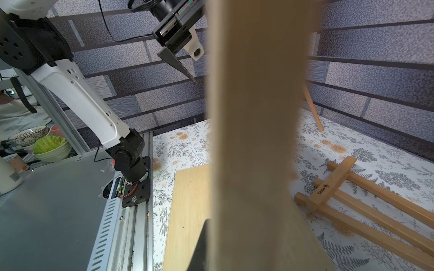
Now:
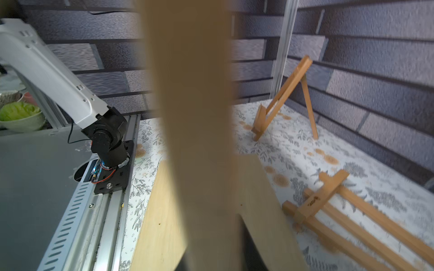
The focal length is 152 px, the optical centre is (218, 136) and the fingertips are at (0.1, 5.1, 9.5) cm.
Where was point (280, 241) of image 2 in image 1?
[296, 230]
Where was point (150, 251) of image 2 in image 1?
[178, 251]
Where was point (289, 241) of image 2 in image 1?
[305, 230]
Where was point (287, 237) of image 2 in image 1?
[302, 227]
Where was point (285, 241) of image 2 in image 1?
[301, 231]
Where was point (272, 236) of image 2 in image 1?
[288, 226]
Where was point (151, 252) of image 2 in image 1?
[179, 252]
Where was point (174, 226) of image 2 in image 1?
[197, 227]
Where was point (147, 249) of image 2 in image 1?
[175, 250]
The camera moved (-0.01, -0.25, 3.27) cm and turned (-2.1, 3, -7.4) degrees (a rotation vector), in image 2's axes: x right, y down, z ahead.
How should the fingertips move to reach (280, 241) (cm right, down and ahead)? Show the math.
In image 1: (296, 230)
Lens distortion: small
Without the rotation = (296, 230) rotated by (2.1, -3, 7.4) degrees = (273, 229)
Disparity in y = 229 − 241 = -12 px
Pixels from centre = 229 − 136 = 93 px
Depth = (focal length × move down − pixels from centre × move ahead) / disparity = (152 × (-0.25) − 93 × 3.27) / (-12) = (-38 − 304.11) / (-12) = -342.11 / (-12) = 28.5 cm
Right of the camera ≈ 11.5 cm
Down from the camera ≈ 18.4 cm
Offset = (right, down, depth) − fingertips = (11.5, 18.4, 28.5) − (0.1, 5.1, 9.5) = (11.4, 13.3, 19.0) cm
Between the fingers? no
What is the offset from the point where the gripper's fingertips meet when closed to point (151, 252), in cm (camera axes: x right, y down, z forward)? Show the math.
In image 1: (179, 252)
Lens distortion: small, but non-square pixels can throw off triangulation
Depth by eye ≈ 26.6 cm
Right of the camera ≈ -11.8 cm
Down from the camera ≈ 19.0 cm
Offset = (right, down, depth) − fingertips = (-11.8, 19.0, 26.6) − (0.1, 5.1, 9.5) = (-11.9, 13.9, 17.1) cm
Between the fingers? no
